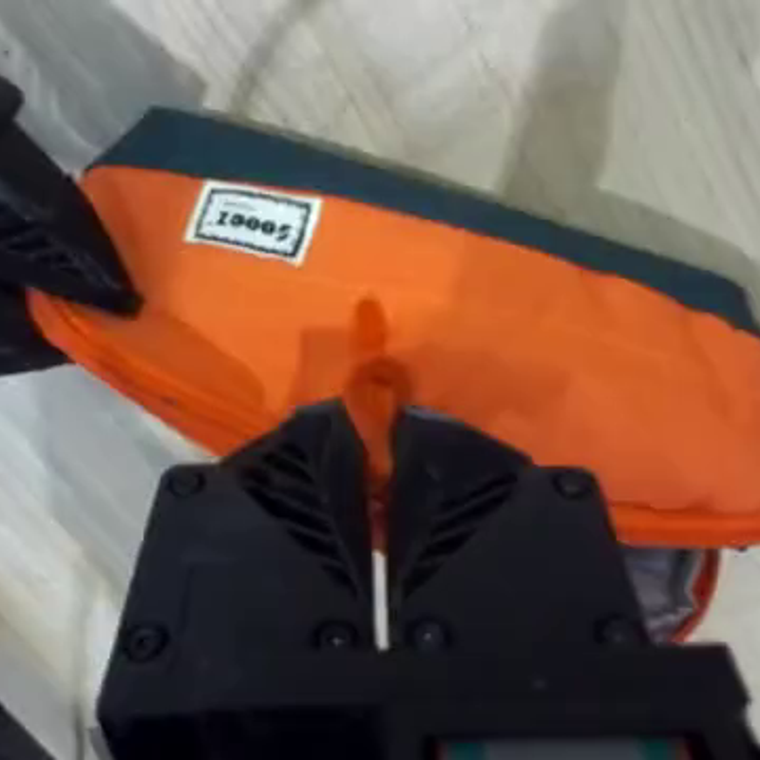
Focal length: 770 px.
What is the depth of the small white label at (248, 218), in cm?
22.9
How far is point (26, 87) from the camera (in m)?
0.261
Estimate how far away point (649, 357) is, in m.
0.202
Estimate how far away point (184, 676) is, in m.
0.103
